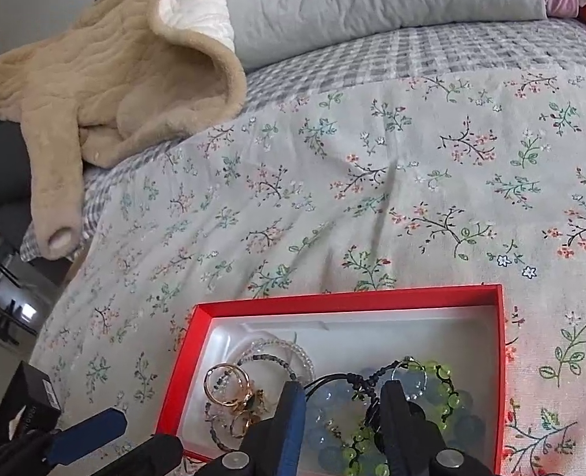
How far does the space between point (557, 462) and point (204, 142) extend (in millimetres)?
502

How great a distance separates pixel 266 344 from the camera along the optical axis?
0.660ft

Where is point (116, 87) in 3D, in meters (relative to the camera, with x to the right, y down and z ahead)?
(-0.492, -0.430, 0.833)

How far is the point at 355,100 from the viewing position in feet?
1.23

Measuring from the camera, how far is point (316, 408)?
15.2cm

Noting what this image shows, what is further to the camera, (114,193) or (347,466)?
(114,193)

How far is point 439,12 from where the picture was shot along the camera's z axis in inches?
19.35

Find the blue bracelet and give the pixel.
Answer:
(325,432)

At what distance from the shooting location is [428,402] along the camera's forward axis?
0.12 meters

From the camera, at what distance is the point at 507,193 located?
0.803 feet

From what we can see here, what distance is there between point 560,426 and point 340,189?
0.940ft

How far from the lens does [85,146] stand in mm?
901

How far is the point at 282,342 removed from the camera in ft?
0.64

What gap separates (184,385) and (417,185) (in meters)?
0.24

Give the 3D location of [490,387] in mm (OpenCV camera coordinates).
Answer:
(78, 57, 116)

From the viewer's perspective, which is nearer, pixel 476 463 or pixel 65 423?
pixel 476 463

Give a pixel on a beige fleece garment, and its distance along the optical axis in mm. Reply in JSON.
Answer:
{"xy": [118, 61], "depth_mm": 807}

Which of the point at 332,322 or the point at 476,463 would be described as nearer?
the point at 476,463

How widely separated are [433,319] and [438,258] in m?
0.08
